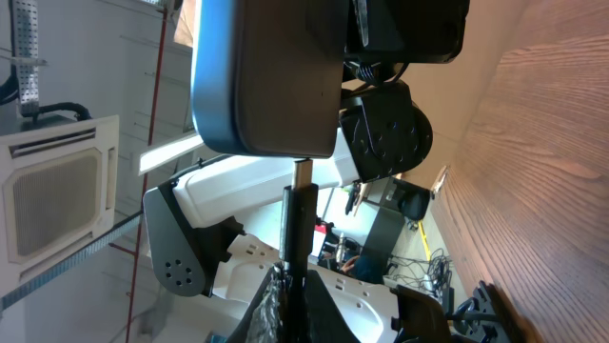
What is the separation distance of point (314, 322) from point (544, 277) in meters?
0.44

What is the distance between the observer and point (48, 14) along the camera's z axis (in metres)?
2.27

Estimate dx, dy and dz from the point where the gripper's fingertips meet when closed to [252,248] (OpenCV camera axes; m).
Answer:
(-0.055, 0.053, 0.252)

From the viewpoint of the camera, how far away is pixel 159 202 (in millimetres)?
294

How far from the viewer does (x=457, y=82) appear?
768mm

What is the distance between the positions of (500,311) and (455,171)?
427 millimetres

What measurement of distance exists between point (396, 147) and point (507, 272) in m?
0.35

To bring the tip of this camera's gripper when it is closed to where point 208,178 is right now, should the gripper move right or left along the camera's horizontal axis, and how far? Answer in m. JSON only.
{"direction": "left", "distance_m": 0.087}

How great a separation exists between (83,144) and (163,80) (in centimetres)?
153.1

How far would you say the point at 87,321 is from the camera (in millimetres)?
3569

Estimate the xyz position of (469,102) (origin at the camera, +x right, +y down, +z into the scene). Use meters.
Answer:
(0.422, -0.170, 0.772)

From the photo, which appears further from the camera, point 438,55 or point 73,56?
point 73,56

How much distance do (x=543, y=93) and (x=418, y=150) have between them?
42.2 centimetres

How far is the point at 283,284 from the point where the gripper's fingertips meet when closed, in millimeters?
17

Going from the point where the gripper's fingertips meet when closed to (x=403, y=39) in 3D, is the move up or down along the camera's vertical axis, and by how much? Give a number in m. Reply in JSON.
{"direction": "up", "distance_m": 0.092}

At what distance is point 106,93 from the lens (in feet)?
9.62

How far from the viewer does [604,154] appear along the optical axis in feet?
1.13

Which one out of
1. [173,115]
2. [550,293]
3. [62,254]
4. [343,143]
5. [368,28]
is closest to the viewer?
[368,28]

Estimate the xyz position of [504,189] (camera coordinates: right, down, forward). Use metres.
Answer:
(0.344, 0.032, 0.519)

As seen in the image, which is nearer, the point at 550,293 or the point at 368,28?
the point at 368,28

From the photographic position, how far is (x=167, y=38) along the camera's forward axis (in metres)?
3.22

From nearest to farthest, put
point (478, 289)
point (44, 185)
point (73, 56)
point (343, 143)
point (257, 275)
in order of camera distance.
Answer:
1. point (343, 143)
2. point (257, 275)
3. point (478, 289)
4. point (44, 185)
5. point (73, 56)

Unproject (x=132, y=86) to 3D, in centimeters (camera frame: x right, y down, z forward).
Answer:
(-175.3, -87.1, 318.2)

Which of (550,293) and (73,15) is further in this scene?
(73,15)

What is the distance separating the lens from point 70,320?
333.4 cm

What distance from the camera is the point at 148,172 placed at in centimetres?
366.2

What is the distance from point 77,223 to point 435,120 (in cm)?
260.0
